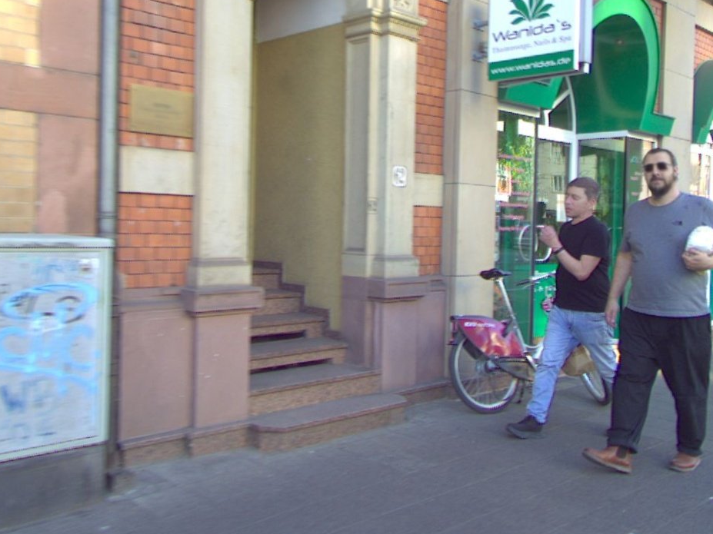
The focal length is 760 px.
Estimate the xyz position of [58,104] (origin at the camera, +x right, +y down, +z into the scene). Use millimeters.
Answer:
(-1549, -817, 3791)

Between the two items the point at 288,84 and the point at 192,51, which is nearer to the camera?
the point at 192,51

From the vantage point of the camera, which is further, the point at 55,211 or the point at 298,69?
the point at 298,69

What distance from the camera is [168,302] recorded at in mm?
4306

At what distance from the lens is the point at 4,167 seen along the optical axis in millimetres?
3592

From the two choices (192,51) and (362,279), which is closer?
(192,51)

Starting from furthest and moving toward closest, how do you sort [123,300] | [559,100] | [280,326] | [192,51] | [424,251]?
[559,100] → [424,251] → [280,326] → [192,51] → [123,300]

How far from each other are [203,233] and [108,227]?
2.08ft

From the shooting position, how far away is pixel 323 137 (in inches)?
239

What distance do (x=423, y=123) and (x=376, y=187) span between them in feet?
2.44

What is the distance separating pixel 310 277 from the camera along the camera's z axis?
6.24 meters

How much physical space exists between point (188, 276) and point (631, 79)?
19.5ft

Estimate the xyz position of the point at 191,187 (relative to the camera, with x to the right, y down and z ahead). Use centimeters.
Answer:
(-98, -46, 444)

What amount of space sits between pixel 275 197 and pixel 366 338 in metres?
1.49

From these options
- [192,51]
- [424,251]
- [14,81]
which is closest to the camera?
[14,81]

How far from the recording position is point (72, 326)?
3.48 meters

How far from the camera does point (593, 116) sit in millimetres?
8906

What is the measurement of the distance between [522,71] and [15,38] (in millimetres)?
3941

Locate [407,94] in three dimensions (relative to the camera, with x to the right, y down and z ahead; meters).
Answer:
(0.37, -1.25, 5.81)

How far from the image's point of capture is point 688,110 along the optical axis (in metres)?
9.66

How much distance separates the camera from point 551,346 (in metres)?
5.49

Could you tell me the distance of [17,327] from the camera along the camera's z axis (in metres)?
3.26

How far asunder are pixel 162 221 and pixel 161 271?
28cm
